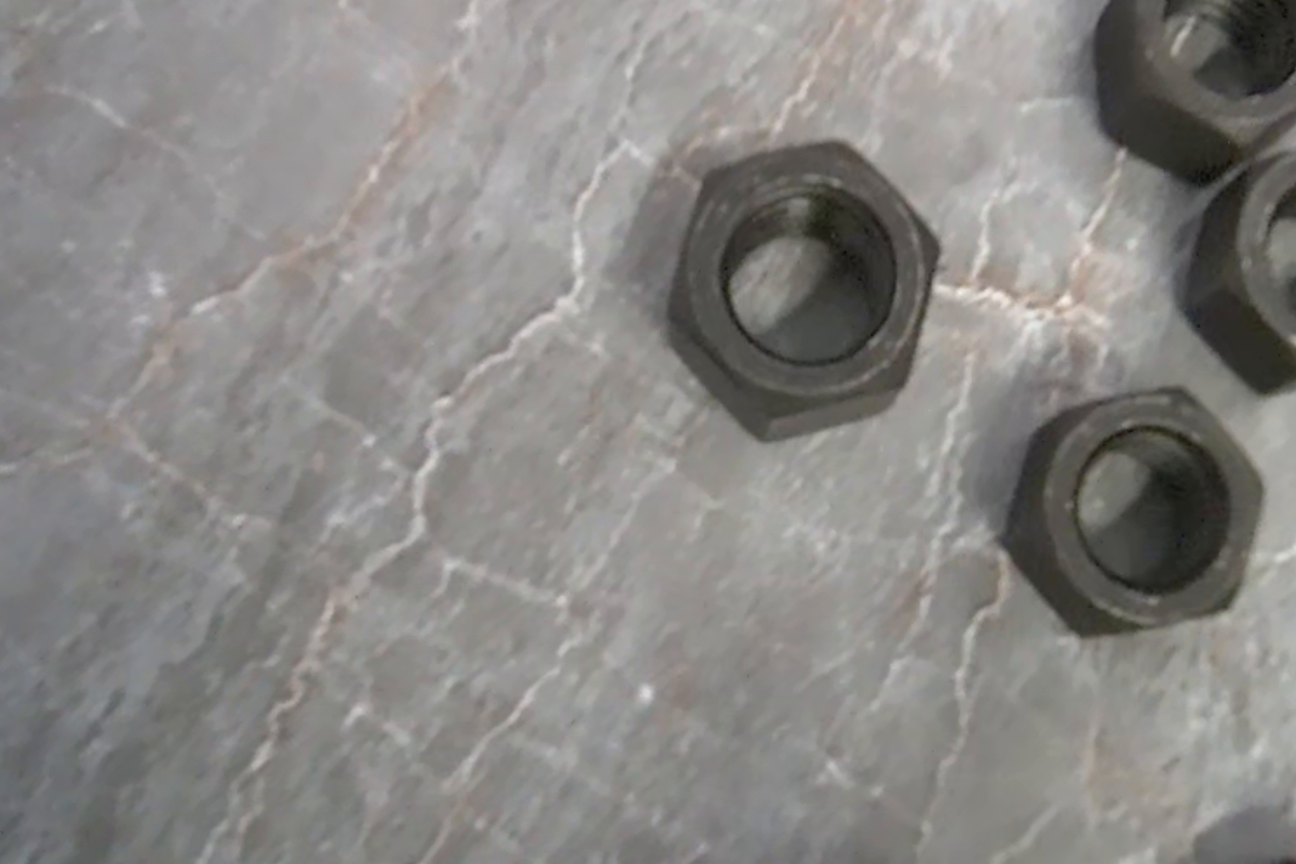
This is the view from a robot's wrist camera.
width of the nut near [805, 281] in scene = 0.9in
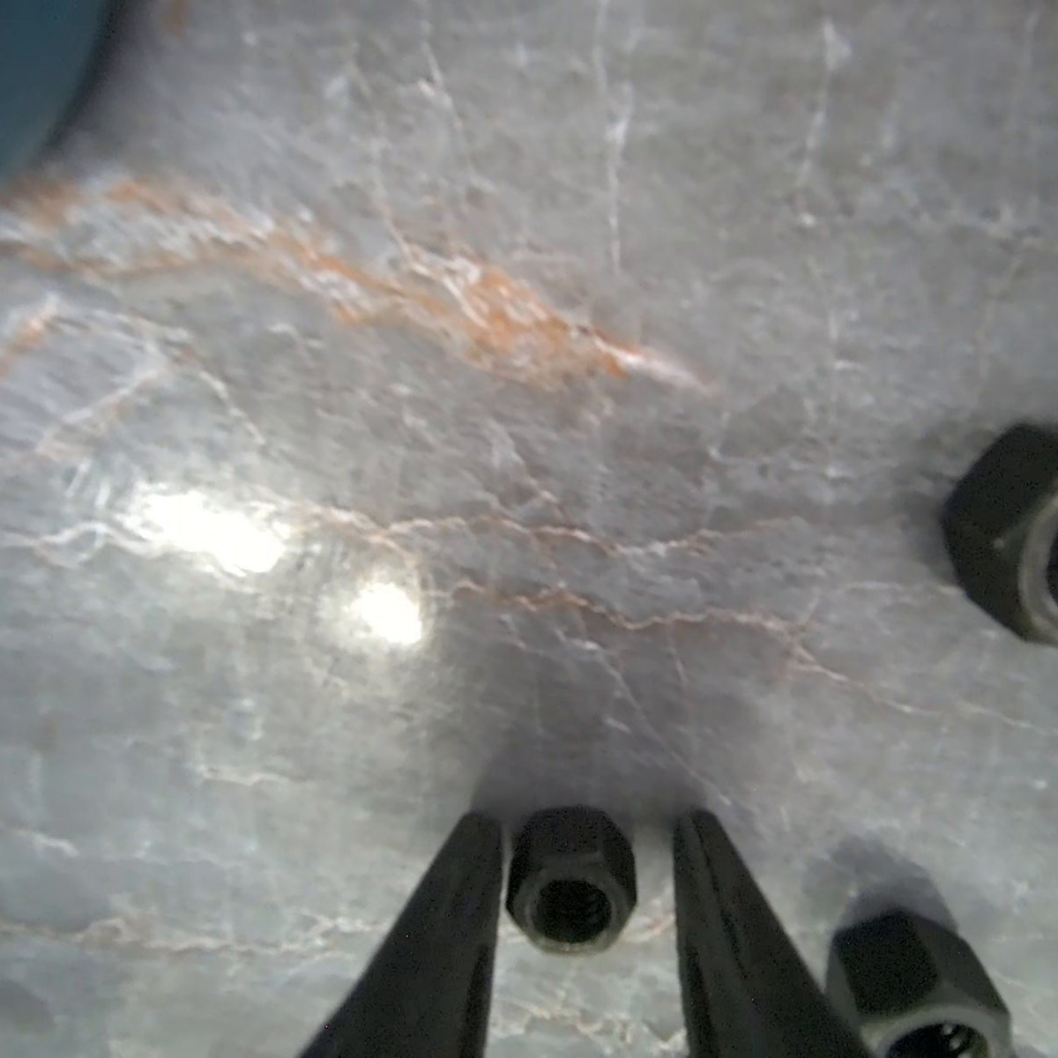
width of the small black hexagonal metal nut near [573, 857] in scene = 0.7in
